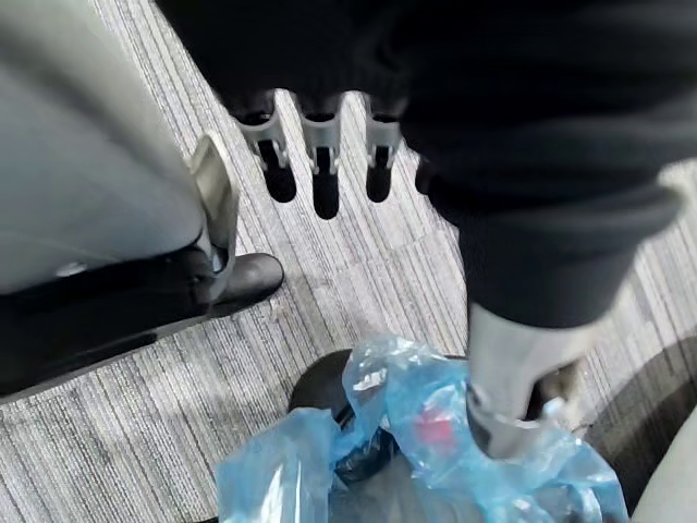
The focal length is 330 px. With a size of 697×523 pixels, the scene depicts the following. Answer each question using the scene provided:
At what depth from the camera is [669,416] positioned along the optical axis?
0.613 metres

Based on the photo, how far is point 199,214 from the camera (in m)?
0.116

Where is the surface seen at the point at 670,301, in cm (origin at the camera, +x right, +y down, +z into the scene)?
(61.0, 6.0, 64.5)

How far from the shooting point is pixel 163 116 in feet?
1.375

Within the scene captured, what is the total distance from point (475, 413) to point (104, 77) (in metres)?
0.103

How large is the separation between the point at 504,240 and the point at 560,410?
4.3cm

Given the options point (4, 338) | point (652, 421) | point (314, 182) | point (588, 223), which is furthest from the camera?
point (652, 421)

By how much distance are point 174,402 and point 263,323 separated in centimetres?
13.8

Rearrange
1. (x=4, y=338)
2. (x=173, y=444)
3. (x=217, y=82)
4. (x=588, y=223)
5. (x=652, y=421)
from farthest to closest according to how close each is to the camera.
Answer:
1. (x=652, y=421)
2. (x=173, y=444)
3. (x=4, y=338)
4. (x=217, y=82)
5. (x=588, y=223)

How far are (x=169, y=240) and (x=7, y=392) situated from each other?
0.071m

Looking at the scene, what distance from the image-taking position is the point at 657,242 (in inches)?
25.54

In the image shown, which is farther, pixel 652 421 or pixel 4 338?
pixel 652 421

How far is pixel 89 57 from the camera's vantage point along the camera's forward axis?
0.199 feet

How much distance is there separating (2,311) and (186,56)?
18.24 inches

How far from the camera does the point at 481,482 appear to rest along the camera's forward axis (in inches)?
7.13

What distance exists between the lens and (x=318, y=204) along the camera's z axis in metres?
0.181

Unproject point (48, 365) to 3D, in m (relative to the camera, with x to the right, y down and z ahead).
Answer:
(-0.098, 0.030, 0.104)

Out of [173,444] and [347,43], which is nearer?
[347,43]

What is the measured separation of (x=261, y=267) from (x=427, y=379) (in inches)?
11.34

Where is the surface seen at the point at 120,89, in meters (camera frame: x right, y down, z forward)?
(-0.050, -0.038, 0.069)

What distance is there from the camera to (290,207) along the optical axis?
0.463m

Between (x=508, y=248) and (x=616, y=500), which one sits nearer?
(x=508, y=248)

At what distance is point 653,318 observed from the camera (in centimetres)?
62.6
